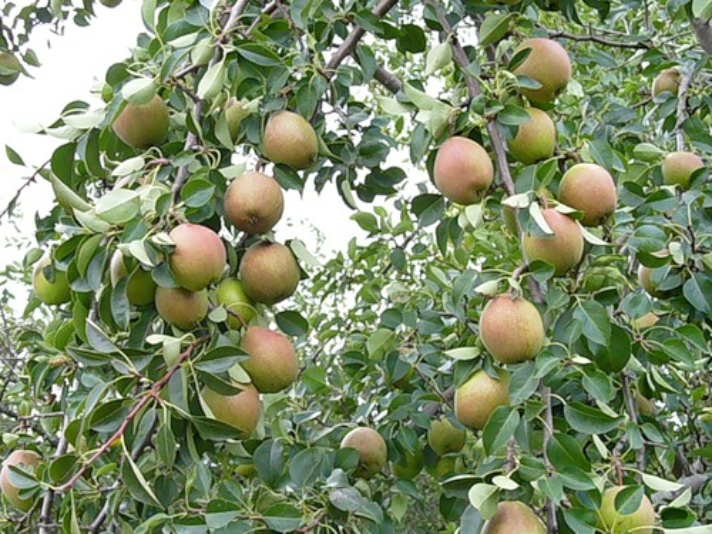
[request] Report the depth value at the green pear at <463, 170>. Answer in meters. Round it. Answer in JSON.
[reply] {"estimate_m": 1.48}
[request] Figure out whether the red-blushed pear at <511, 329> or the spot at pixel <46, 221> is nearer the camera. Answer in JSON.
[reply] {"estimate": "red-blushed pear at <511, 329>"}
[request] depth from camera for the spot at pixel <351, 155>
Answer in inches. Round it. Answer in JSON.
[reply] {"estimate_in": 69}
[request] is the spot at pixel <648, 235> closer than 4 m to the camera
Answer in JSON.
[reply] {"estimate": true}
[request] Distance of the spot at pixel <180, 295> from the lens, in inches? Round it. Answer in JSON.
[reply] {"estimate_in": 54}
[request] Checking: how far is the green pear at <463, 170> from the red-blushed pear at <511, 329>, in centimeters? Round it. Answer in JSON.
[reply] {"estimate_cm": 21}
